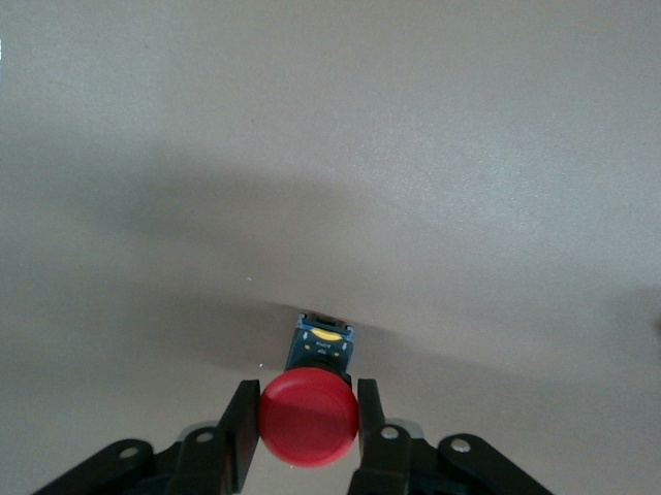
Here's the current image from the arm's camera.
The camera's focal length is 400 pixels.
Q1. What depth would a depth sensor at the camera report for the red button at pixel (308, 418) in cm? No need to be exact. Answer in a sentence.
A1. Its depth is about 14 cm.

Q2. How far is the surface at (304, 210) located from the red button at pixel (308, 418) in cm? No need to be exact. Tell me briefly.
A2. Estimated: 11 cm.

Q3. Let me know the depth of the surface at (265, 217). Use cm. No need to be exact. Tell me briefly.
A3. Around 21 cm.

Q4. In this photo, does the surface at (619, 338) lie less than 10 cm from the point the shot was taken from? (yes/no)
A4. no

